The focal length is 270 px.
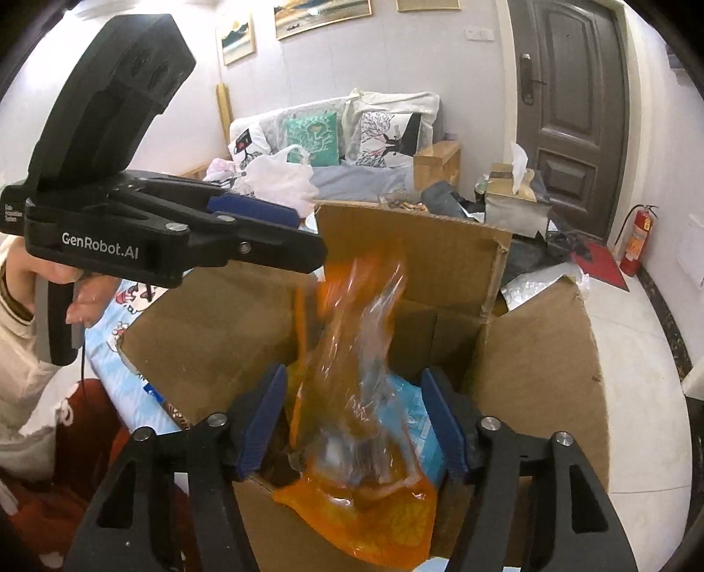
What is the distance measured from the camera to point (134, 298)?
445mm

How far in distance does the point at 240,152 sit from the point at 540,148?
7.394 ft

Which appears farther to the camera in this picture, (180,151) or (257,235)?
(180,151)

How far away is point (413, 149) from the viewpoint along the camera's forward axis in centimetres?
135.0

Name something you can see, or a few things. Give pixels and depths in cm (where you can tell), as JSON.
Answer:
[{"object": "box", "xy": [540, 361], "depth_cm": 10.9}, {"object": "bag", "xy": [356, 445]}]

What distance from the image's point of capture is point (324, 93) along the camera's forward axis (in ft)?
4.93

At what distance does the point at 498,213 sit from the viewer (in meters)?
0.33

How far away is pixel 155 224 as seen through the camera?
66 millimetres

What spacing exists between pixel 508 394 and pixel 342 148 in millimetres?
1810

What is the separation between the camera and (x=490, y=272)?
150 mm

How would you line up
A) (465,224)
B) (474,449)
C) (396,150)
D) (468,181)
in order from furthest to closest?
(468,181), (396,150), (465,224), (474,449)

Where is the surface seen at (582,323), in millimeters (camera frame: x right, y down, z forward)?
(113, 11, 96)

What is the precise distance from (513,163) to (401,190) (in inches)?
31.10

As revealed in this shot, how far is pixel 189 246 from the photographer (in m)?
0.08

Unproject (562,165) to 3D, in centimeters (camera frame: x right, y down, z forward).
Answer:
(145.9, -92.7, 126.0)

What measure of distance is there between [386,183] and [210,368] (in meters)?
1.25

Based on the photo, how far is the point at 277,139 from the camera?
1739mm
